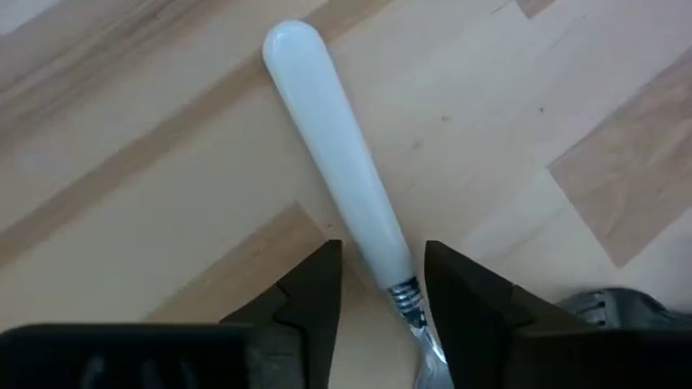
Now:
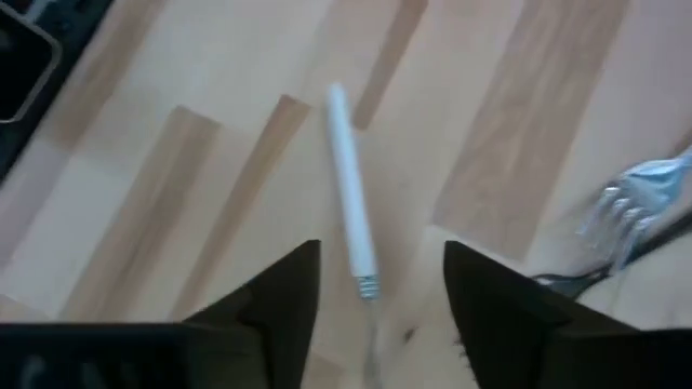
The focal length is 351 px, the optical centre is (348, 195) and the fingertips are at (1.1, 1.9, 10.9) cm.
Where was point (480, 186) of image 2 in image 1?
[623, 157]
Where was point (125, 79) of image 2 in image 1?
out of view
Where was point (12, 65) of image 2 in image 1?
out of view
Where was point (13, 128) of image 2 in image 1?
out of view
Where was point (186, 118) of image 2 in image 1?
out of view
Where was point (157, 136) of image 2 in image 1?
out of view
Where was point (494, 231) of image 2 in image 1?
[611, 218]
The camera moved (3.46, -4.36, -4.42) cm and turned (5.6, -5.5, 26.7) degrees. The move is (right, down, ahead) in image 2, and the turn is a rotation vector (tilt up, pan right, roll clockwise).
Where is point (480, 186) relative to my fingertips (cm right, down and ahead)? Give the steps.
Same point in image 1: (623, 157)
Lens distortion: small
Corrected for the turn = (623, 157) rotated by (-5.6, 5.5, -26.7) degrees = (630, 55)
Disparity in x = 630 - 480 = 150 px
Pixels from centre = 630 - 348 = 282 px
Depth = (focal length * move right - pixels from centre * move ahead) / disparity = (351 * 3.46 - 282 * (-4.42)) / 150 = (1214.46 - (-1246.44)) / 150 = 2460.9 / 150 = 16.4 cm
Right of the camera = (x - centre x) * depth / focal length = (480 - 348) * 16.4 / 351 = 6.2 cm
Down from the camera = (y - centre y) * depth / focal length = (186 - 195) * 16.4 / 351 = -0.4 cm
Offset = (right, down, depth) - fingertips = (6.2, -0.4, 16.4) - (1.1, 1.9, 10.9) = (5.1, -2.3, 5.5) cm
Between the fingers? no
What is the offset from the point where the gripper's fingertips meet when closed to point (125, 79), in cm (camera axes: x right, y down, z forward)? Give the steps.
Same point in image 1: out of view, so can't triangulate
Depth ≈ 17.0 cm
Right of the camera = (x - centre x) * depth / focal length = (125 - 348) * 17.0 / 351 = -10.8 cm
Down from the camera = (y - centre y) * depth / focal length = (79 - 195) * 17.0 / 351 = -5.6 cm
Offset = (right, down, depth) - fingertips = (-10.8, -5.6, 17.0) - (1.1, 1.9, 10.9) = (-11.9, -7.5, 6.1) cm
Between the fingers? no
